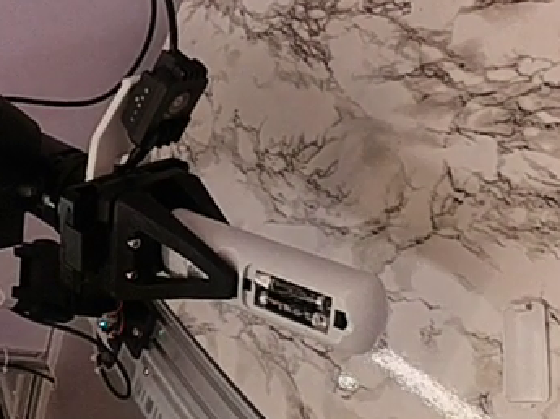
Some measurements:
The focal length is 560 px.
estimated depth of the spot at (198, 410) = 533 millimetres
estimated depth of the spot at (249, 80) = 570 millimetres
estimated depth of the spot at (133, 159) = 333 millimetres
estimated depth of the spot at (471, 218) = 344 millimetres
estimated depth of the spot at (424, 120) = 387 millimetres
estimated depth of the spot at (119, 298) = 326 millimetres
